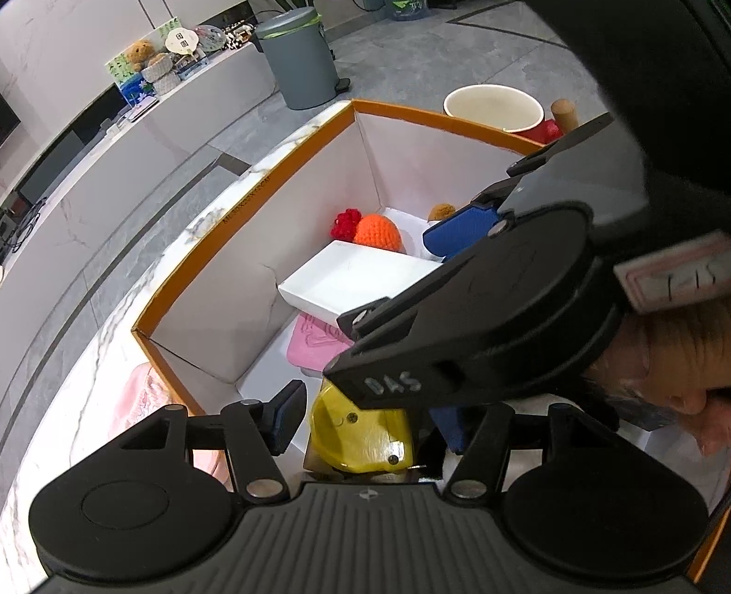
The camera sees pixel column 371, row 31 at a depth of 1636 millimetres.
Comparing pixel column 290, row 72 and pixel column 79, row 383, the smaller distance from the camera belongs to pixel column 79, row 383.
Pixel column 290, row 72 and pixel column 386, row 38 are 824 millimetres apart.
